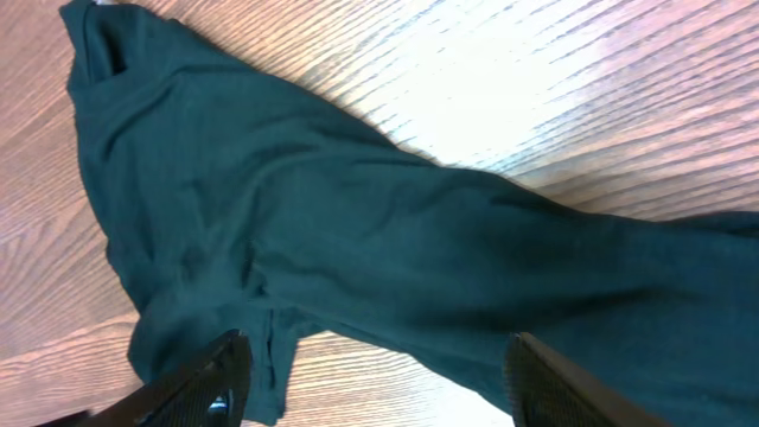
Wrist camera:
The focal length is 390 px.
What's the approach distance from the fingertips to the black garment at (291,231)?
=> Around 17.9 centimeters to go.
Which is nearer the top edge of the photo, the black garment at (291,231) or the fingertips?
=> The black garment at (291,231) is nearer the top of the photo than the fingertips.
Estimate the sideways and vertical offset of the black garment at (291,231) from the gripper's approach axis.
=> Move the gripper 6.4 centimeters to the left and 6.0 centimeters down.
